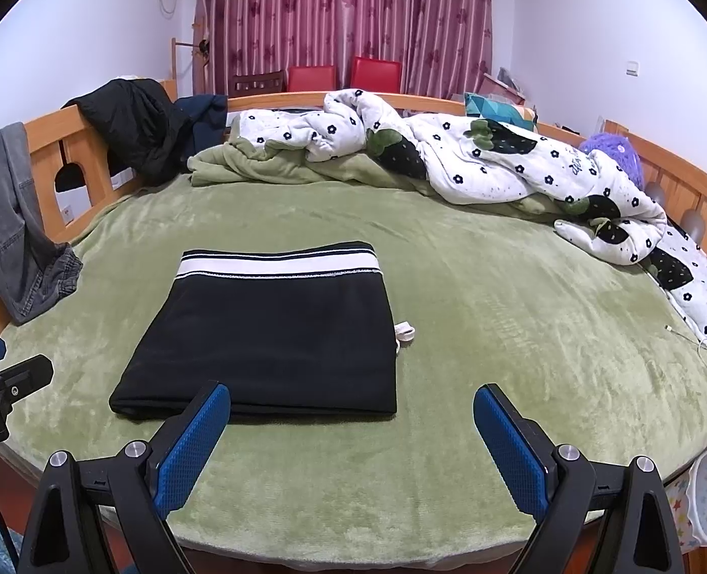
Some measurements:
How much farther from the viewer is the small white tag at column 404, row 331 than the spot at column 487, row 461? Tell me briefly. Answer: Around 12.0 cm, I think.
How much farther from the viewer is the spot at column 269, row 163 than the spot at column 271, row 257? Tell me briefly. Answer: Around 38.8 cm, I think.
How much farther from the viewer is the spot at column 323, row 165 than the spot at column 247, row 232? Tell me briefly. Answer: Around 22.2 cm, I think.
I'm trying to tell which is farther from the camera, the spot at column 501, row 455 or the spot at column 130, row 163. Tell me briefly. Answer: My answer is the spot at column 130, row 163.
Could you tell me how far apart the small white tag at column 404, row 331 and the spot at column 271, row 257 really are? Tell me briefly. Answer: 22.6 cm
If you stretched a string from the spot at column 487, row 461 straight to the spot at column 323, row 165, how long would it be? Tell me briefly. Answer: It's about 82.7 cm.
